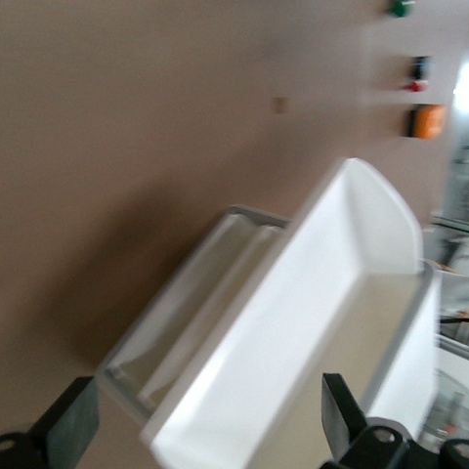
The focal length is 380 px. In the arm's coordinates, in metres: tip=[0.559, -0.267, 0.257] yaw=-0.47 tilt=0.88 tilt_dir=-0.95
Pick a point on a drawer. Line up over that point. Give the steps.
Drawer: at (330, 293)
Spot straight below the gripper: (0, 223)
Gap right in the picture ≈ 0.222 m
Gap up in the picture ≈ -0.096 m
Picture right, in the arm's axes = (cos(yaw), sin(yaw)) = (cos(-0.47), sin(-0.47)) = (0.892, -0.453)
Picture up, in the arm's axes = (-sin(yaw), cos(yaw)) = (0.453, 0.892)
Move = gap right × picture right + gap up × picture up = 0.222 × (0.892, -0.453) + (-0.096) × (0.453, 0.892) = (0.155, -0.186) m
Target = tip + move = (0.559, -0.267) + (0.155, -0.186) = (0.714, -0.453) m
Distance to move = √(0.155² + (-0.186)²) = 0.242 m
Lined up already (within 0.02 m)? 0.242 ≥ 0.02, so no
